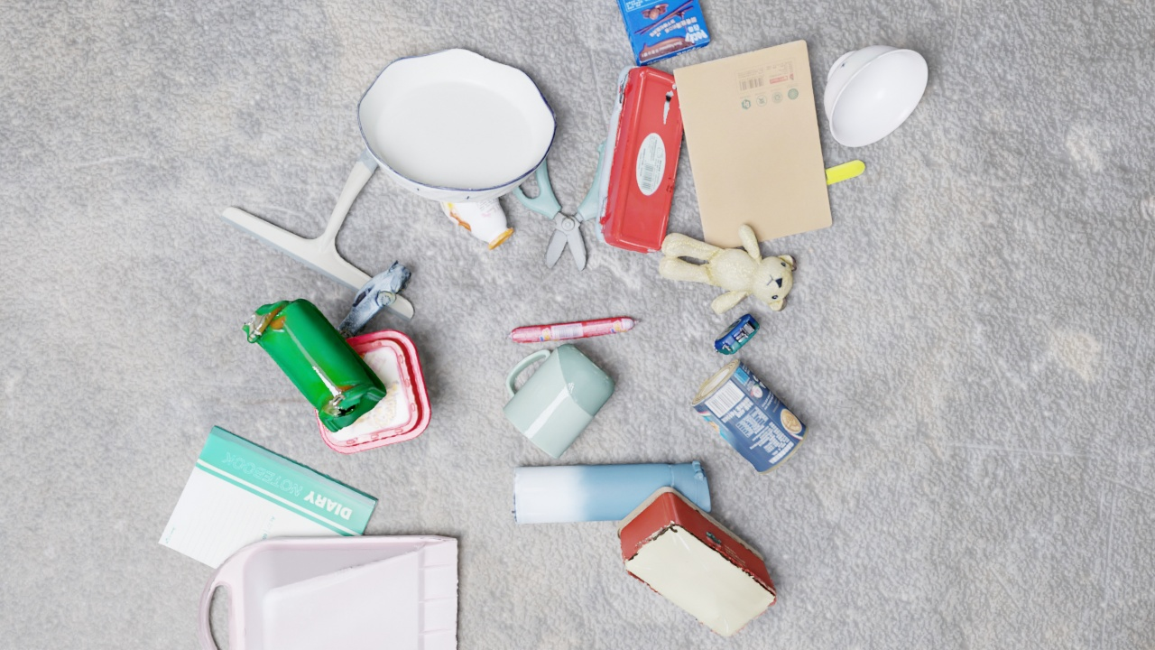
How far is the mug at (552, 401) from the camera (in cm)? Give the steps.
Opposite edges: (585, 355), (520, 433)
Physical span across the view ≈ 11.2 cm
Span in the image = √((585 − 520)² + (433 − 355)²) = 102 px
Focal length ≈ 830 px
Depth = focal length × physical span / span in the image = 830 × 11.2 / 102 = 91.1 cm
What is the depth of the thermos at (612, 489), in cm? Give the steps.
Opposite edges: (512, 495), (709, 489)
Physical span across the view ≈ 22.0 cm
Span in the image = √((709 − 512)² + (495 − 489)²) = 197 px
Depth = focal length × physical span / span in the image = 830 × 22.0 / 197 = 92.7 cm
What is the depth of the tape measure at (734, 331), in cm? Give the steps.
Opposite edges: (717, 352), (755, 319)
Physical span across the view ≈ 5.5 cm
Span in the image = √((755 − 717)² + (352 − 319)²) = 50 px
Depth = focal length × physical span / span in the image = 830 × 5.5 / 50 = 91.3 cm
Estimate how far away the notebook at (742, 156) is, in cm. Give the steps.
Opposite edges: (740, 53), (773, 238)
Physical span across the view ≈ 20.9 cm
Span in the image = √((773 − 740)² + (238 − 53)²) = 188 px
Depth = focal length × physical span / span in the image = 830 × 20.9 / 188 = 92.3 cm
